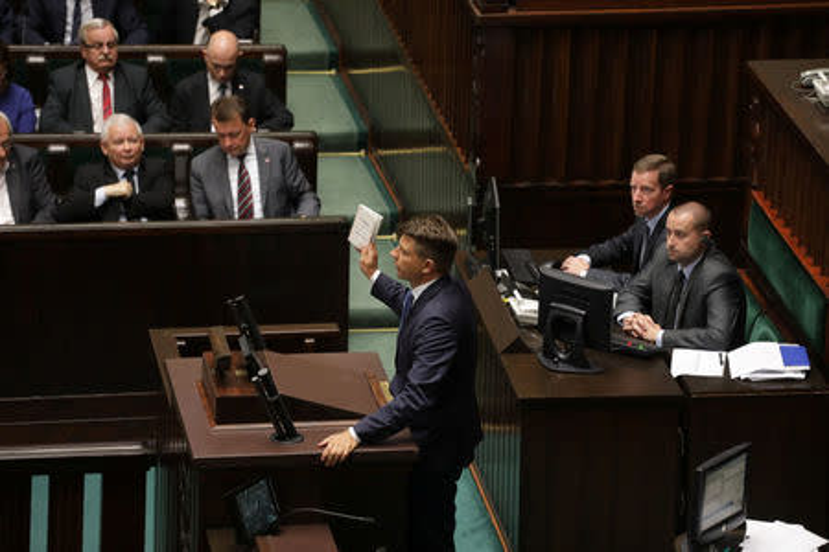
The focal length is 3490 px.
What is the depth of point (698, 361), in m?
11.734
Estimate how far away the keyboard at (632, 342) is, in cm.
1187.5
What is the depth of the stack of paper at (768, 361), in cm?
1147.7
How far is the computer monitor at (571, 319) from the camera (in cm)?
1150.0
